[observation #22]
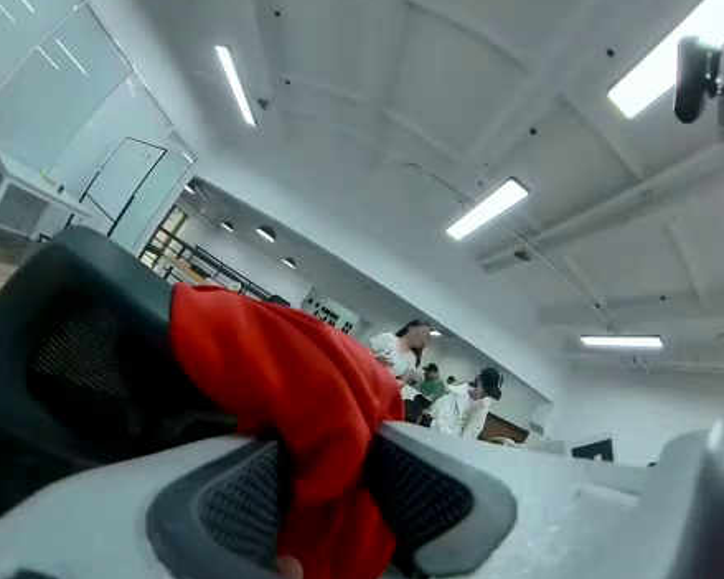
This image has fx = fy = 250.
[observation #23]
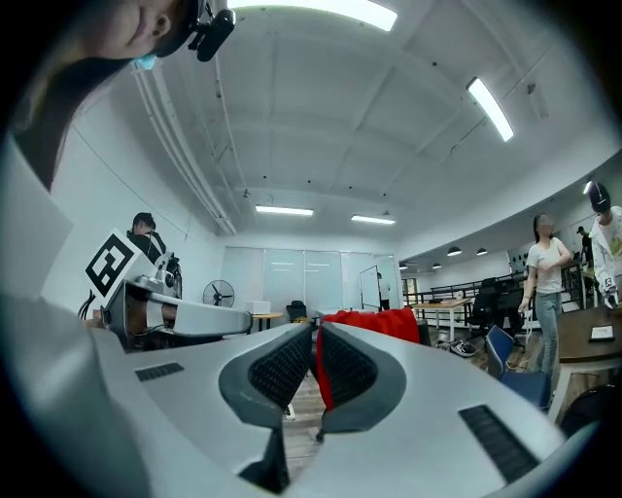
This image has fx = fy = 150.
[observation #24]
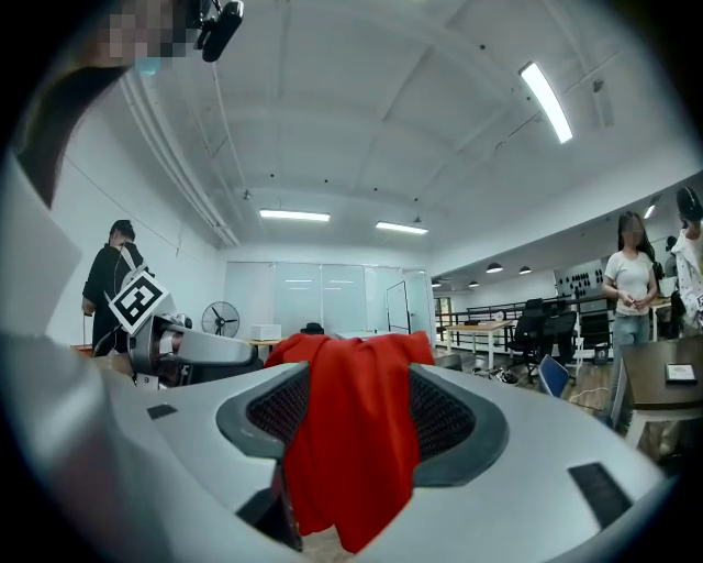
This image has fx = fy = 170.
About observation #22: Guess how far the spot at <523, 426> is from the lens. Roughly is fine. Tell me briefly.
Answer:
That's 4.5m.
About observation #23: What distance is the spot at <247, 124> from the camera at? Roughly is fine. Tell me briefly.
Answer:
Depth: 2.0m.
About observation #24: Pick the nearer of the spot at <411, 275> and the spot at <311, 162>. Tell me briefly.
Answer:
The spot at <311, 162> is closer.
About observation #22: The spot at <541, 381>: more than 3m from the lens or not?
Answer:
yes
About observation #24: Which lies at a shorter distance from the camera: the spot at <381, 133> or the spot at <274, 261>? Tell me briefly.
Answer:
The spot at <381, 133> is closest.
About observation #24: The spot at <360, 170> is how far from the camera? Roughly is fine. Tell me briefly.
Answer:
2.8m or so.
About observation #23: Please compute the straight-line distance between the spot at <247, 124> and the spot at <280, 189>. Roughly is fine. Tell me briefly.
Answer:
It's about 1.6m.
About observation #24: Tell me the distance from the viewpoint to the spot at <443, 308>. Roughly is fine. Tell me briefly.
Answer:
About 6.6m.
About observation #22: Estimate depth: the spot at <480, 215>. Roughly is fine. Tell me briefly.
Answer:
Around 2.4m.
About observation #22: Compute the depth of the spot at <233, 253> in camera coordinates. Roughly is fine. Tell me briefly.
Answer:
Approximately 5.4m.
